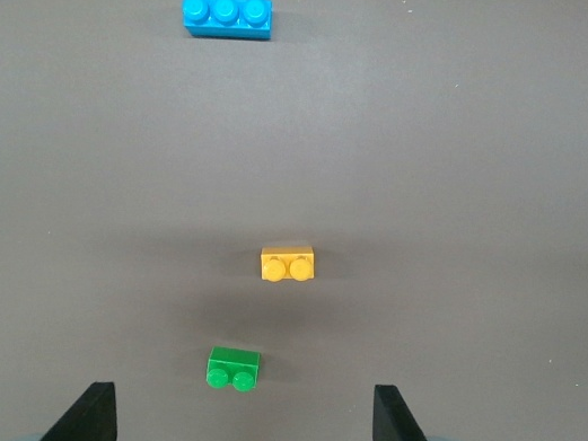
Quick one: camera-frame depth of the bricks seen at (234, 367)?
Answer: 52.6 centimeters
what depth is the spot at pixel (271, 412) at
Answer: 58.6 centimeters
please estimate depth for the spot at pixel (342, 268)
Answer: 55.6 centimeters
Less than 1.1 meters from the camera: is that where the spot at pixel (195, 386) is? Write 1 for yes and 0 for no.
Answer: 1
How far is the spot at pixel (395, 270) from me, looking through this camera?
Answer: 55.9 centimeters
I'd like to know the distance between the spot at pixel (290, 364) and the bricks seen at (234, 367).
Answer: 8.5 centimeters
